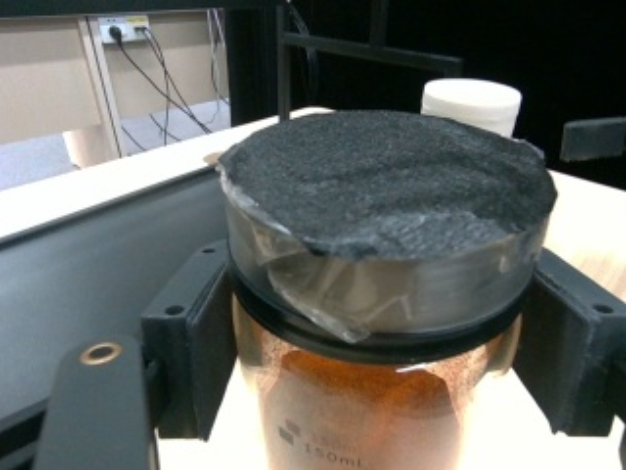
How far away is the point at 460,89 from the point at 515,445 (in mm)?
216

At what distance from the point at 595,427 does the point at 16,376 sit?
0.932ft

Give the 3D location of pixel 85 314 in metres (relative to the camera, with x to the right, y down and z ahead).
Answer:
(-0.154, 0.054, 0.293)

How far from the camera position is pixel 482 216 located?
59mm

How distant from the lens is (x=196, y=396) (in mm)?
74

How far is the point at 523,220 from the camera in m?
0.059

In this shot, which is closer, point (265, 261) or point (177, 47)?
point (265, 261)

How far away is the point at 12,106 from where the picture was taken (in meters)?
1.350

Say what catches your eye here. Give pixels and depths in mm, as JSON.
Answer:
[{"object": "foam-topped lid", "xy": [388, 181], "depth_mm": 68}]

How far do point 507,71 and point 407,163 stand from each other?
1.119m

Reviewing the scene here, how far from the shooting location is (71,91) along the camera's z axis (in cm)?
143.9

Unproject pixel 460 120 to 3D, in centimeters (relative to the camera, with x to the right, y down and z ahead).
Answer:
(8.8, -6.8, 24.8)

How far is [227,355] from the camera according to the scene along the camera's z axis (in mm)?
89

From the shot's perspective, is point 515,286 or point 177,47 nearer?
point 515,286

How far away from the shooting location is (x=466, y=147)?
0.079 m

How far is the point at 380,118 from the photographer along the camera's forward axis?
0.091 meters

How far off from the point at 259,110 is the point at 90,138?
694mm

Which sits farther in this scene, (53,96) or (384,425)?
(53,96)
